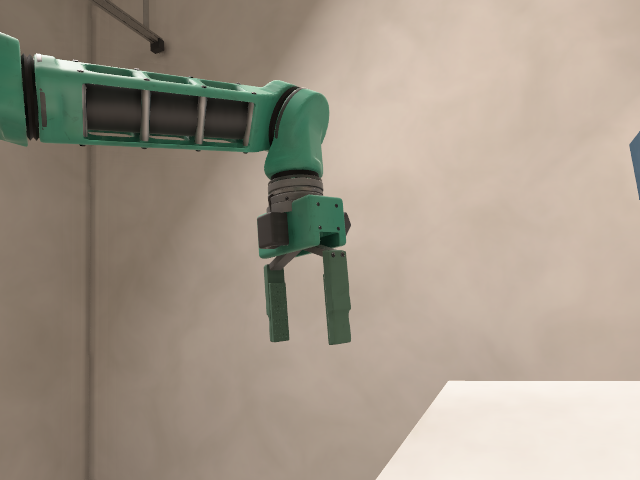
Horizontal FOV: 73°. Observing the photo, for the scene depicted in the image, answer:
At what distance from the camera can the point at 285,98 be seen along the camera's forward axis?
47.4 centimetres

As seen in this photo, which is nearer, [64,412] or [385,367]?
[385,367]

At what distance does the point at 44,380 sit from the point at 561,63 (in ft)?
9.14

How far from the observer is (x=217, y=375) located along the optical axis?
211.5 centimetres

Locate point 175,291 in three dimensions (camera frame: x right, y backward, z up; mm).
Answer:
(-761, -2277, -271)

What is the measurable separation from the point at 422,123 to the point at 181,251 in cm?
137.1

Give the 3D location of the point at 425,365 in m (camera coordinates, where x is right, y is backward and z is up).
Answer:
(0.419, -1.719, -0.499)

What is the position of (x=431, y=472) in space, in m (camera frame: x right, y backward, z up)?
(0.071, -0.275, -0.148)

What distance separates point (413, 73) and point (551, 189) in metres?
0.75

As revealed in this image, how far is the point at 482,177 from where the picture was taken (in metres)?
1.71

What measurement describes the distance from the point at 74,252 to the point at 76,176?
454 millimetres

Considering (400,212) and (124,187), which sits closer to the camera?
(400,212)

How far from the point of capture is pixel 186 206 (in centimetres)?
230.8

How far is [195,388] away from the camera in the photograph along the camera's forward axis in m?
2.16

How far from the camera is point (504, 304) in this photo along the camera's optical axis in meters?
1.63

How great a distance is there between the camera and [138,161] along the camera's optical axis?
249.0cm

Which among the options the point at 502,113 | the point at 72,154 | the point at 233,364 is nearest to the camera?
the point at 502,113

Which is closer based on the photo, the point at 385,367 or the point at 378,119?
the point at 385,367

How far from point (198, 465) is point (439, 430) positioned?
6.883 feet

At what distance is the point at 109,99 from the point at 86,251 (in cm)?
248.2

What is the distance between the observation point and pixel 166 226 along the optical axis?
235.1cm

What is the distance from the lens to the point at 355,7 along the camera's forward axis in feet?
6.63

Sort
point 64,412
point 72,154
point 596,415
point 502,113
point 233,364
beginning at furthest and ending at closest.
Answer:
point 72,154
point 64,412
point 233,364
point 502,113
point 596,415
